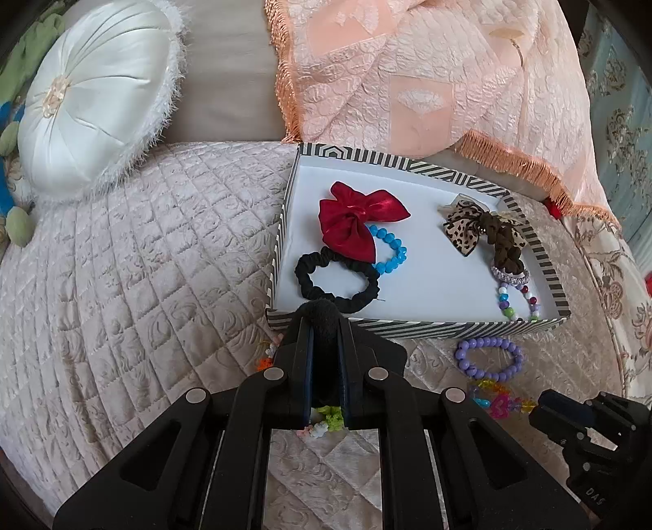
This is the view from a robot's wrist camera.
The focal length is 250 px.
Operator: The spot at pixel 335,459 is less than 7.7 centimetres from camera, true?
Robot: No
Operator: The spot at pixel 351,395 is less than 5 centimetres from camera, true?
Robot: No
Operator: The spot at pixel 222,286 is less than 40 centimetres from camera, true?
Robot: Yes
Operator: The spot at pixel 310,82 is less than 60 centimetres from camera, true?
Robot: Yes
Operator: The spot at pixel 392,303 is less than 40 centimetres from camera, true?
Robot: Yes
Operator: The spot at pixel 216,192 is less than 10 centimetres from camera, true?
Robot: No
